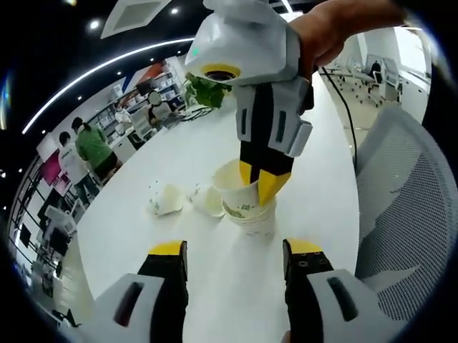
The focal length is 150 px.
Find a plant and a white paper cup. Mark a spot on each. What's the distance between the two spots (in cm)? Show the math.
Plant: pixel (207, 92), depth ≈ 71.1 cm
White paper cup: pixel (240, 198), depth ≈ 17.0 cm
Gap in the image plane ≈ 46.9 cm
Depth gap = 71.1 - 17.0 = 54.1 cm
Total distance = sqrt(gap in the image plane^2 + depth gap^2) = sqrt(46.9^2 + 54.1^2) = 71.6 cm
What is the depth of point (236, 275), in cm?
21.0
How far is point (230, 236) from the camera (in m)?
0.272
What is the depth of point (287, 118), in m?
0.114
